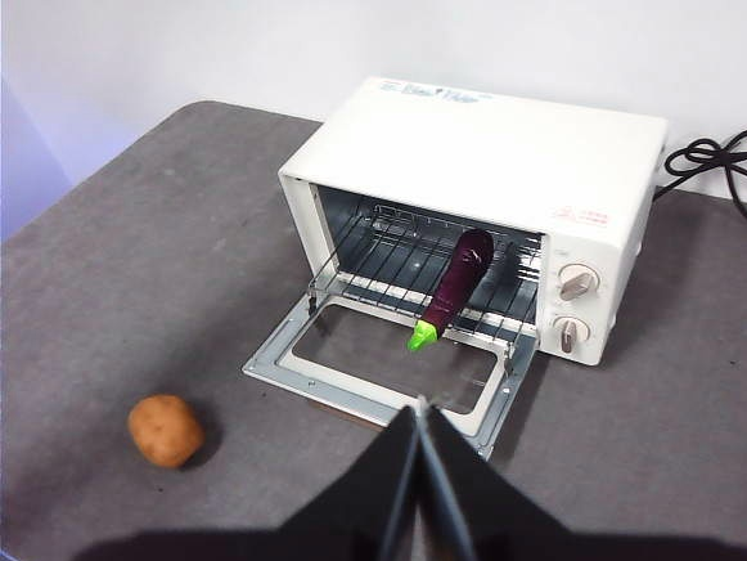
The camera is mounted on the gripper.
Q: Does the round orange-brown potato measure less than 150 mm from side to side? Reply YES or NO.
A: YES
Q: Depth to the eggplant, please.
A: 620 mm.
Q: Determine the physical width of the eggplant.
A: My estimate is 36 mm.
